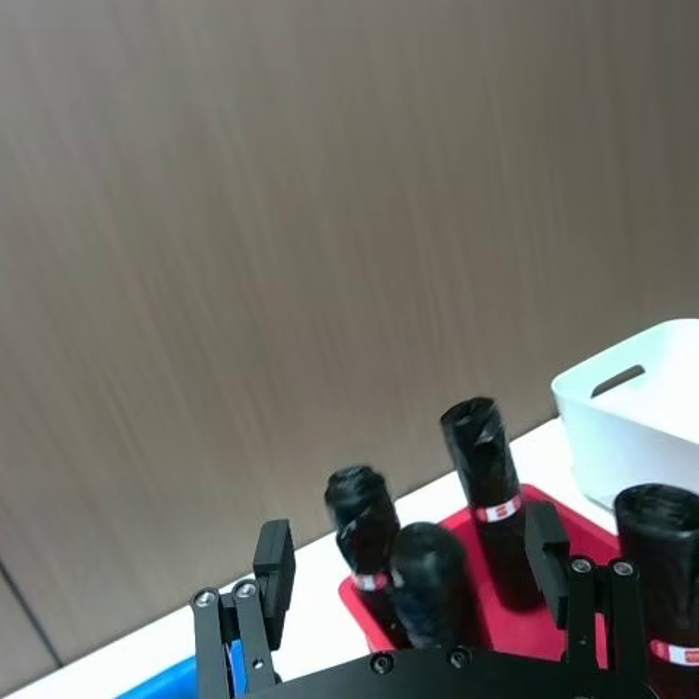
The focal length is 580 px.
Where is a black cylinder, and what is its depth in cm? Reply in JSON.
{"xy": [472, 425], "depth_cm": 39.5}
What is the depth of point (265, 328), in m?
0.517
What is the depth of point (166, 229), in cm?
46.5
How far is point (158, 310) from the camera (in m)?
0.475
